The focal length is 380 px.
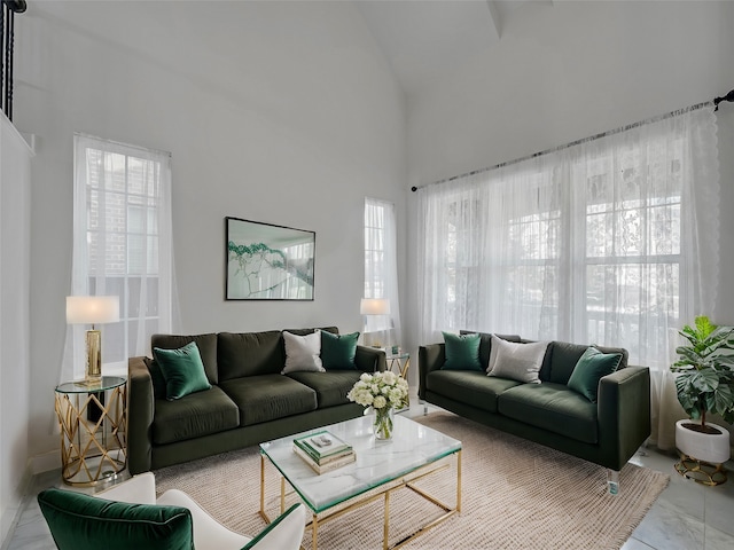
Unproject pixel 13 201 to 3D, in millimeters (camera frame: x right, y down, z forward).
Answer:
(-2216, -463, 2375)

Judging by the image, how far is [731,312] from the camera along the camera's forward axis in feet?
9.13

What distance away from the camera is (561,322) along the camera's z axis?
3.64m

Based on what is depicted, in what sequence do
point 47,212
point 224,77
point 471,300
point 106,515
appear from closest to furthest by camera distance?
point 106,515 < point 47,212 < point 224,77 < point 471,300

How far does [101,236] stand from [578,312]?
419cm

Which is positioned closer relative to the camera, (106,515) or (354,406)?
(106,515)

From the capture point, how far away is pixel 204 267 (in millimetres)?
3646

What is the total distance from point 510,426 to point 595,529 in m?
1.00

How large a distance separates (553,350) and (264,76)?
4005 mm

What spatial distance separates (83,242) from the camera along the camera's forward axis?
2.99m

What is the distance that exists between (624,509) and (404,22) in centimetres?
525

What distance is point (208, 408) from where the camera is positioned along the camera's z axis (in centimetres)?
267

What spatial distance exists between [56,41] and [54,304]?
2.02 meters

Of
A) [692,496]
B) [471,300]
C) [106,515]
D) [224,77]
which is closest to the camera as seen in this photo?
[106,515]

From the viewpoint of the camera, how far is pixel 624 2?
3301 millimetres

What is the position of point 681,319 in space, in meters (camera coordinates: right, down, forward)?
(2.44, 0.34, 2.94)

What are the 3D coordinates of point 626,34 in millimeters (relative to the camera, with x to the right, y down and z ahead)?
(2262, -2092, 3303)

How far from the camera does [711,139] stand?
2.85 metres

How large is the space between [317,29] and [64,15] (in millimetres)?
2493

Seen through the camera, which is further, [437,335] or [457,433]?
[437,335]

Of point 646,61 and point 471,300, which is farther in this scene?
point 471,300

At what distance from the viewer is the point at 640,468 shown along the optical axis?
274 centimetres

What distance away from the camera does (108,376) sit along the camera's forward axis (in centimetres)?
297
